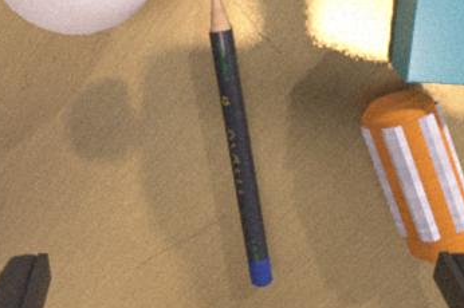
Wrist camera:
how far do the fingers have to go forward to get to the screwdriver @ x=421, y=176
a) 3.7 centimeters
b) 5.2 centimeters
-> b
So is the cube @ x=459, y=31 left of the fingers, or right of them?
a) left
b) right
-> b
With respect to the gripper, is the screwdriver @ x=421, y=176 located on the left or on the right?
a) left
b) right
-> b
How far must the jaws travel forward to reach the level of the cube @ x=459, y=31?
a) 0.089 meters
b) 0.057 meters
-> b
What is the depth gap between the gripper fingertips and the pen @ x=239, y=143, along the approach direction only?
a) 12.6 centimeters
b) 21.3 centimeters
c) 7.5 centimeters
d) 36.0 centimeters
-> c
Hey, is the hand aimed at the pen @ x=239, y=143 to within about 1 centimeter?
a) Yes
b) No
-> b
